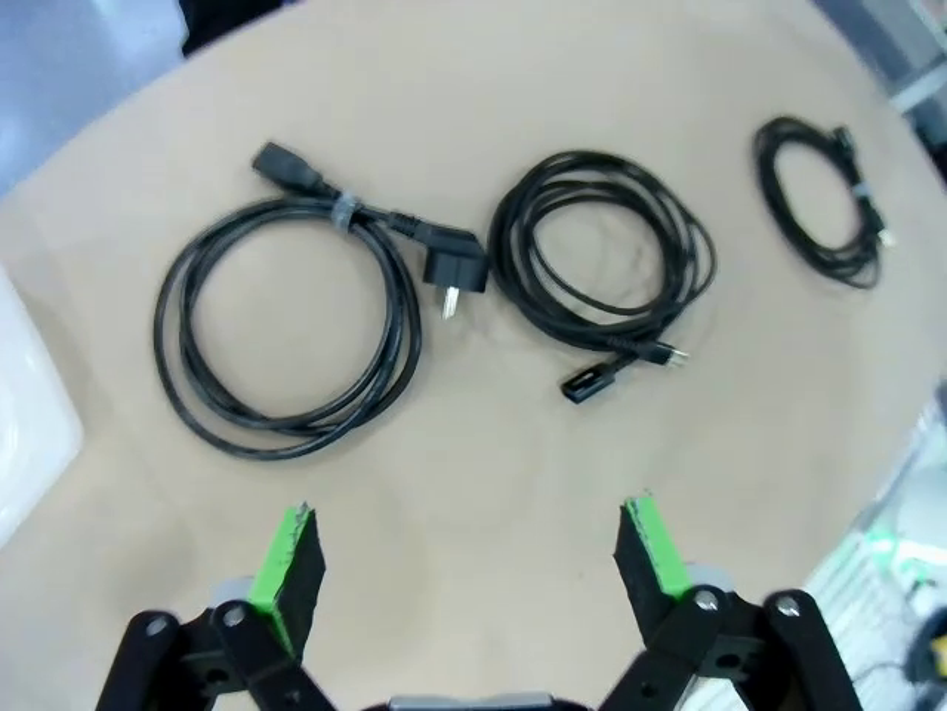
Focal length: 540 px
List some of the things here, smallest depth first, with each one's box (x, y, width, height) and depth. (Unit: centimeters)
1. white plastic container: [0, 268, 83, 279]; 24.7 cm
2. coiled black power cable: [152, 144, 335, 317]; 29.6 cm
3. coiled black power cable: [488, 151, 228, 252]; 33.1 cm
4. coiled black power cable: [753, 117, 138, 172]; 37.4 cm

